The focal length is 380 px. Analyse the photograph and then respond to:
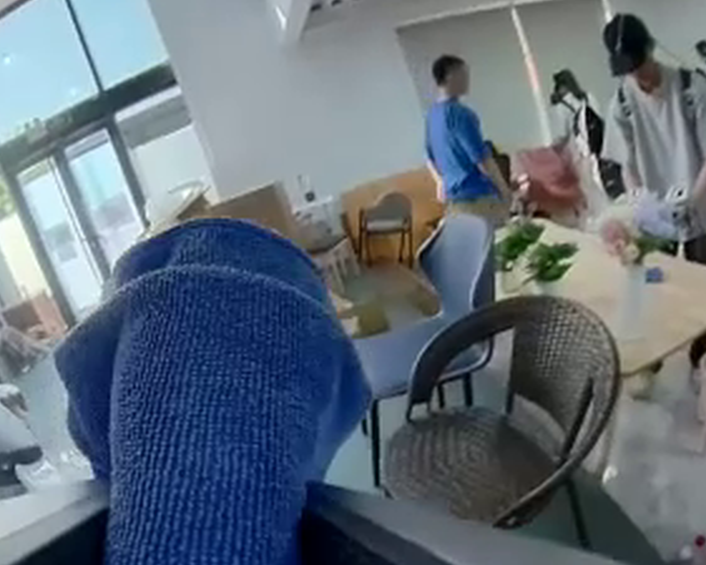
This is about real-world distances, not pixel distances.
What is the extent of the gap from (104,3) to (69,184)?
226.4cm

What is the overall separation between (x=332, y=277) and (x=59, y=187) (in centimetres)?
344.8

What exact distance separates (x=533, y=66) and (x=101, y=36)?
519.7cm

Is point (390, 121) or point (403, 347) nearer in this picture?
point (403, 347)

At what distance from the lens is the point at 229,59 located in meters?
3.514

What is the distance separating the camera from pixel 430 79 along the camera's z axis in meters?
4.219

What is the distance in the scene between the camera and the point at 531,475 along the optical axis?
83.0cm

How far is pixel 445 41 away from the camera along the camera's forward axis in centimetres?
416.7

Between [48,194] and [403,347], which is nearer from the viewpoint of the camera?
[403,347]

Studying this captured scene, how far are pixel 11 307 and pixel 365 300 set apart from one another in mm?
4030

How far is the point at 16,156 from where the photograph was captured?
327.3cm

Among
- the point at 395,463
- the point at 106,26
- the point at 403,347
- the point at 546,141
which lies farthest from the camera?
the point at 546,141

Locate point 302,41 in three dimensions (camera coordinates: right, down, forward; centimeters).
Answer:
(-38.0, -254.7, 367.0)

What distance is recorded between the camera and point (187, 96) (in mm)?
3510

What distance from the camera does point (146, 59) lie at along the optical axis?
3462 mm

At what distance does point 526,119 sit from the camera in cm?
464.8

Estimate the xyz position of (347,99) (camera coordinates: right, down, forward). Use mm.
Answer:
(30, -1948, 3950)
